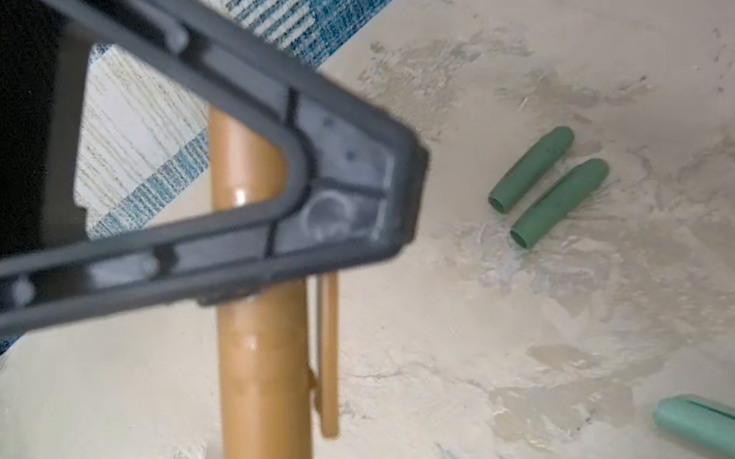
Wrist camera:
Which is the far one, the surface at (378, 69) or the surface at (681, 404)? surface at (378, 69)
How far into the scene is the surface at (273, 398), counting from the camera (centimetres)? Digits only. 8.7
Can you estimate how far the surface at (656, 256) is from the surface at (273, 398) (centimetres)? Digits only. 25.0
